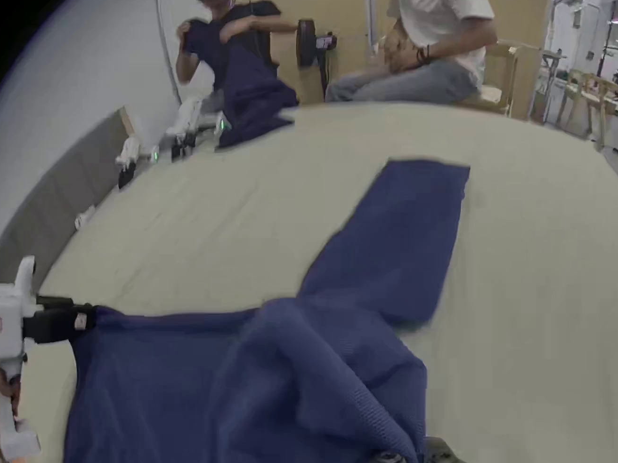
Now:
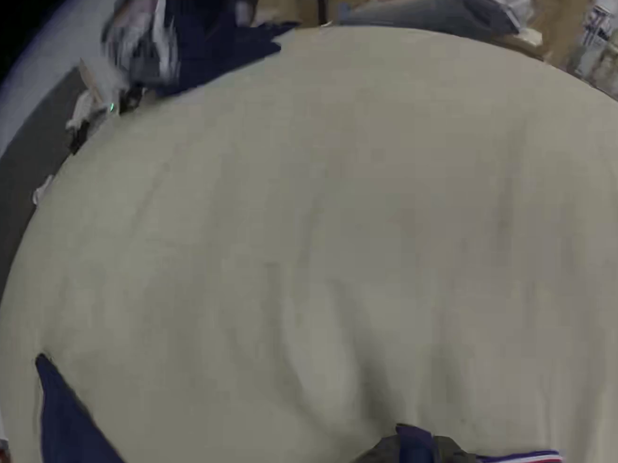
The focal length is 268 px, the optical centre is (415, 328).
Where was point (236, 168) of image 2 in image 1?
[315, 175]
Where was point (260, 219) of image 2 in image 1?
[338, 192]
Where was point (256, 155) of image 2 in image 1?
[326, 170]
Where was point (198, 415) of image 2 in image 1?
[300, 264]
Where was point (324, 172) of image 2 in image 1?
[370, 175]
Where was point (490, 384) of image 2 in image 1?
[464, 238]
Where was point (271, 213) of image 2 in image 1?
[344, 190]
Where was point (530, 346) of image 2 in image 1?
[483, 226]
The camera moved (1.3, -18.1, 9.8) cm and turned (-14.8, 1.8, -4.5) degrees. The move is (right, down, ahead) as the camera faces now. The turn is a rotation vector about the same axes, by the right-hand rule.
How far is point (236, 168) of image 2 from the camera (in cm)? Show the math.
Same point in image 1: (315, 175)
Lens distortion: too large to triangulate
Estimated depth ≈ 16.3 cm
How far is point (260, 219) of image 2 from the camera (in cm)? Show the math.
Same point in image 1: (338, 192)
Lens distortion: too large to triangulate
Estimated depth ≈ 15.0 cm
